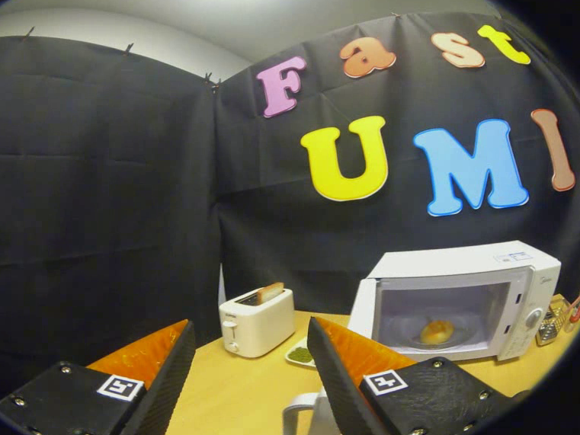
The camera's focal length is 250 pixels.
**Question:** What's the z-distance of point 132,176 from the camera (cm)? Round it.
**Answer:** Looks like 73 centimeters.

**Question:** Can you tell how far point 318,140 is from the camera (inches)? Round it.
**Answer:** 34 inches.

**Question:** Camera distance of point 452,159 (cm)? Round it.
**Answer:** Depth: 63 centimeters.

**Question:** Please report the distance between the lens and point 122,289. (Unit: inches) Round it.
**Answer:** Around 25 inches.

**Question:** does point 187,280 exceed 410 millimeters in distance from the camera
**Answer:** yes

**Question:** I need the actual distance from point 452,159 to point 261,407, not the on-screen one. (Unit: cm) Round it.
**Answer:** About 87 centimeters, straight-line.

